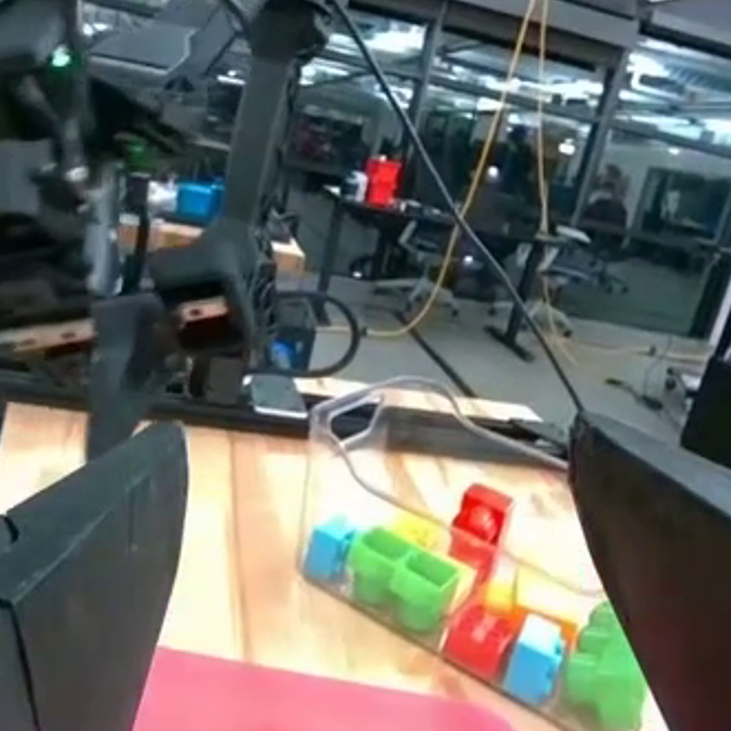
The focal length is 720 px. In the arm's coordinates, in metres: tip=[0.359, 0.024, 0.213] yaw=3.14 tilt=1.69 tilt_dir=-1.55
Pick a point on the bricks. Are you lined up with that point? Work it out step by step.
Bricks: at (475, 641)
Going straight down, the gripper lands: below the picture
Gap right in the picture ~ 0.110 m
Gap up in the picture ~ 0.253 m
Picture right, in the arm's axes = (cos(yaw), sin(yaw)) = (cos(3.14), sin(3.14)) = (-1.000, 0.002)
Picture up, in the arm's axes = (-sin(yaw), cos(yaw)) = (-0.002, -1.000)
Move = gap right * picture right + gap up * picture up = 0.110 * (-1.000, 0.002) + 0.253 * (-0.002, -1.000) = (-0.111, -0.253) m
Goal = tip + move = (0.359, 0.024) + (-0.111, -0.253) = (0.248, -0.229) m
Distance to move = sqrt((-0.111)**2 + (-0.253)**2) = 0.276 m
Lined up (within 0.02 m)? 0.276 >= 0.02, so no
